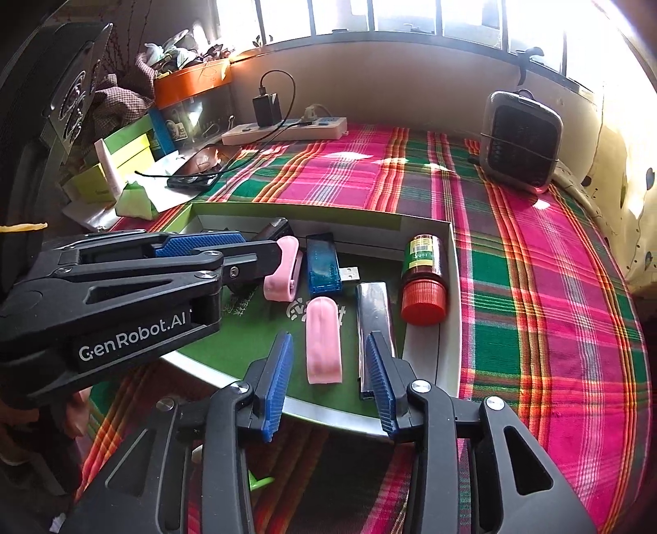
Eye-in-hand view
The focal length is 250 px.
If the robot picked up the pink case at x=322, y=355, which way would it have to carry it in the image to reach the box at x=370, y=240, down or up?
A. down
B. up
Answer: B
The pink case at x=322, y=355 is the target. Does the box at x=370, y=240 need to go farther from the camera or closer to it to reach it? Select one.
A. closer
B. farther
Answer: A
Would the pink case at x=322, y=355 be narrow enough for fingers opened to 0.04 m?
A. Yes
B. No
Answer: A
